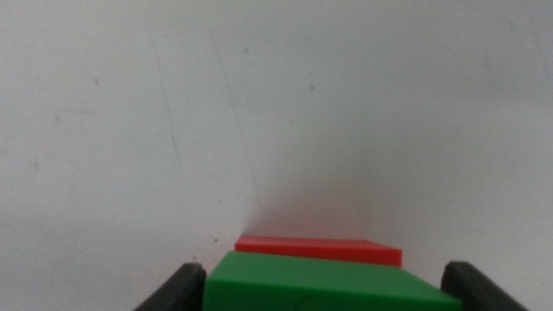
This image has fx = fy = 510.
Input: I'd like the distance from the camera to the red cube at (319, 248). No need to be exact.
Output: Judging by eye, the red cube at (319, 248) is 8in from the camera.
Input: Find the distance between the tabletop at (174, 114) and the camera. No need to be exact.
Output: Relative to the camera, the tabletop at (174, 114) sits at a depth of 8in.
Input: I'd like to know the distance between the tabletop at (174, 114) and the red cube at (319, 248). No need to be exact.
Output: The actual distance between the tabletop at (174, 114) and the red cube at (319, 248) is close to 3in.
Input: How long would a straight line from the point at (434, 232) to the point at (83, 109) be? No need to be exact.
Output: The segment joining the point at (434, 232) and the point at (83, 109) has a length of 6in.
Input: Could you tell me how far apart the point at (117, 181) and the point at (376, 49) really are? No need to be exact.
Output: A string stretched from the point at (117, 181) to the point at (376, 49) would measure 4in.
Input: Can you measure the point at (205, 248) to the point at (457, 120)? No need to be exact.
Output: As the crow flies, the point at (205, 248) to the point at (457, 120) is 4in.
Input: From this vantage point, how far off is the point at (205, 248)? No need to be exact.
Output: Seen from the camera, the point at (205, 248) lies at a depth of 8in.
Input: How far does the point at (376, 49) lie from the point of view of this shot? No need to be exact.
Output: The camera depth at the point at (376, 49) is 8in.
